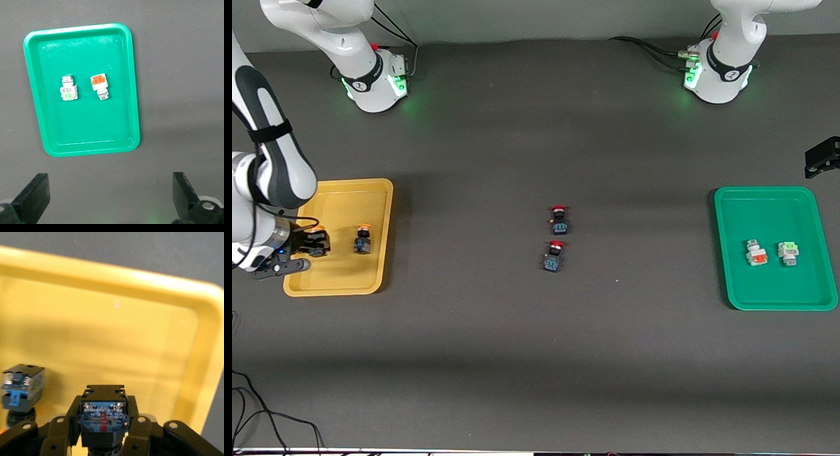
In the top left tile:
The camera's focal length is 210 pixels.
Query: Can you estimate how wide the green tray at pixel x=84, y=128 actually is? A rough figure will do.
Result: approx. 0.26 m
